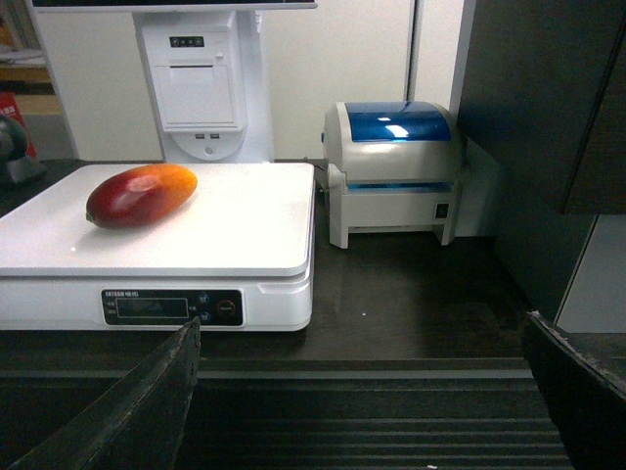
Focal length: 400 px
(1) Before the grasp: does the mango at [139, 194] fit within a 40 mm grip aperture?
Solution: no
(2) What is the length of the mango at [139, 194] at its widest or tallest, whichever is longer in millimeters? Leave out the unit.
Solution: 115
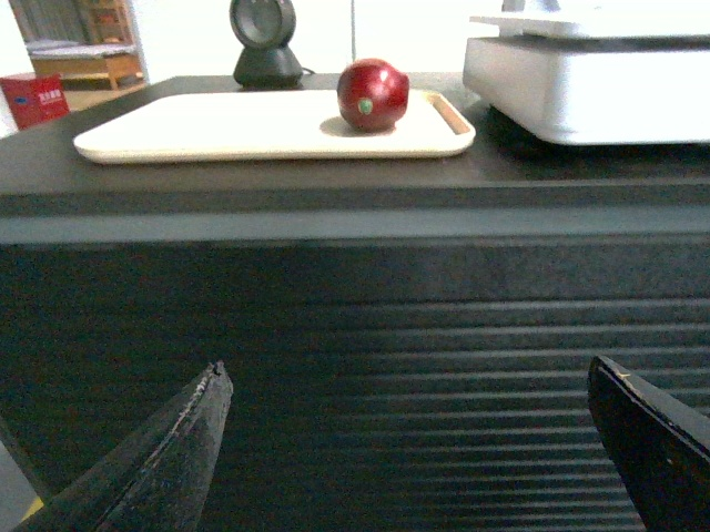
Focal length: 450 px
(3) Before the grasp: does the dark red mango at [372, 95] fit within a 20 mm grip aperture?
Solution: no
